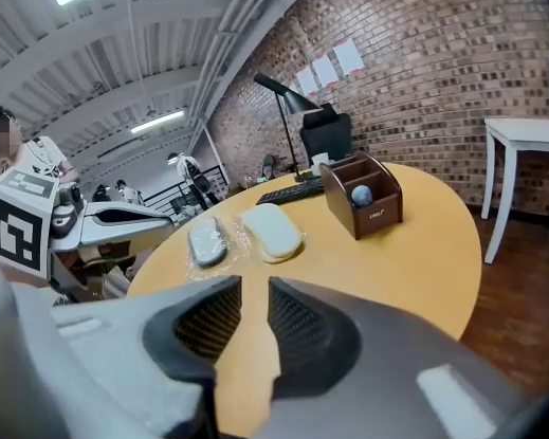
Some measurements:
[INFO] farther from viewpoint the point at (213, 133) vs the point at (341, 66): the point at (213, 133)
[INFO] the point at (222, 70) distance to camera: 215 centimetres
[INFO] depth reading for the point at (315, 61): 118 centimetres
[INFO] camera-nearest of the point at (139, 125) and the point at (310, 154): the point at (310, 154)
[INFO] the point at (219, 124) camera range: 347 centimetres
[INFO] true distance the point at (213, 133) to the point at (219, 124): 80 centimetres
